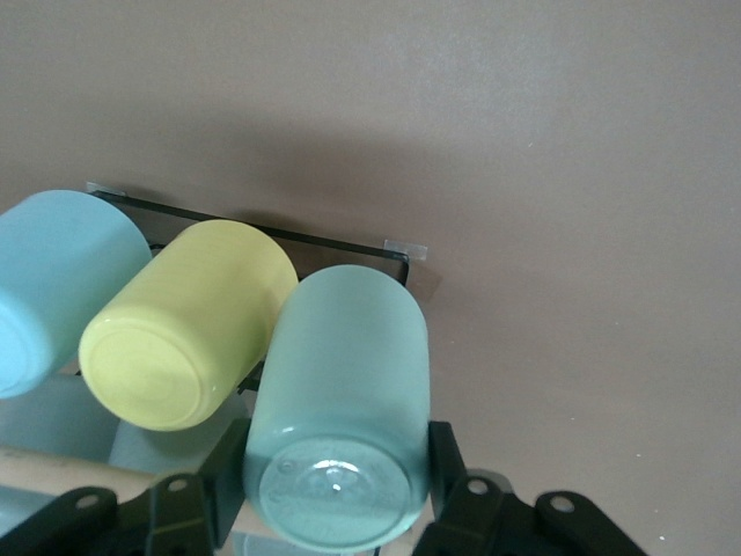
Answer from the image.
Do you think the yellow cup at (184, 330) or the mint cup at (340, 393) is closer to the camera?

the mint cup

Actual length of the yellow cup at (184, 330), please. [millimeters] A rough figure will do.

101 mm

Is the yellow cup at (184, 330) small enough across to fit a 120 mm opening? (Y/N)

Y

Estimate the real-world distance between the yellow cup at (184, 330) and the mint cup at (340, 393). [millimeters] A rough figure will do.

69 mm

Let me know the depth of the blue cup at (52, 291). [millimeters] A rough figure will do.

179 mm

